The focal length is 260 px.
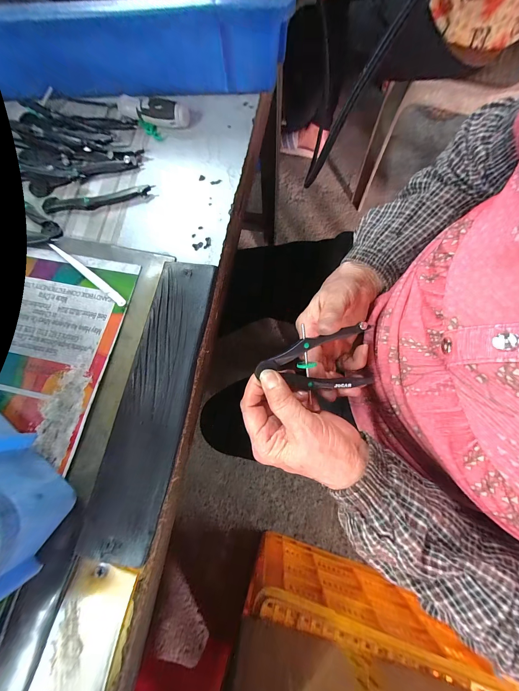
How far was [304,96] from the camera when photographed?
3.343 ft

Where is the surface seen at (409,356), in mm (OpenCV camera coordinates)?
(143, 10, 246)

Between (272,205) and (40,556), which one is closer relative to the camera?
(40,556)

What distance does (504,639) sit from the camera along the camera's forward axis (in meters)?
0.191

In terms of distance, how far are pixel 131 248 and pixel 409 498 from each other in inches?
12.68

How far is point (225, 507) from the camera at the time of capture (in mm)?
766

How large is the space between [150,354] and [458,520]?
281 millimetres

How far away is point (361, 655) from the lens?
454 millimetres

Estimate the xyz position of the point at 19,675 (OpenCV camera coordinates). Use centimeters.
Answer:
(-14.7, 20.2, 15.8)

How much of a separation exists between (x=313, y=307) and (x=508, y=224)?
0.150 m

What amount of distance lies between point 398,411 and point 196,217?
28.6cm

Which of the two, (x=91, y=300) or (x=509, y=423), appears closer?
(x=509, y=423)

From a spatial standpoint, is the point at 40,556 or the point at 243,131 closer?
the point at 40,556

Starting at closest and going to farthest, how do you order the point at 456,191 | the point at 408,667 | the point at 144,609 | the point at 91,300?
1. the point at 144,609
2. the point at 91,300
3. the point at 456,191
4. the point at 408,667

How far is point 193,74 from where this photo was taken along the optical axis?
28.7 cm

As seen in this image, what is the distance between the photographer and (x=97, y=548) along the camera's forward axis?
173mm

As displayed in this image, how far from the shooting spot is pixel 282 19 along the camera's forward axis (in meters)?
0.243

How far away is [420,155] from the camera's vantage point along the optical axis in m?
1.040

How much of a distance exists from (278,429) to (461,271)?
186 millimetres

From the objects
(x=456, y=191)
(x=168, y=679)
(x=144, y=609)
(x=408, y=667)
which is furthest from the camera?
(x=168, y=679)

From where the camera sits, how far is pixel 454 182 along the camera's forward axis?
27.4 centimetres

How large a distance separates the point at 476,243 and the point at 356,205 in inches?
38.65

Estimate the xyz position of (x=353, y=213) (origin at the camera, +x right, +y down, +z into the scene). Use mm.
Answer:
(381, -536, 1050)
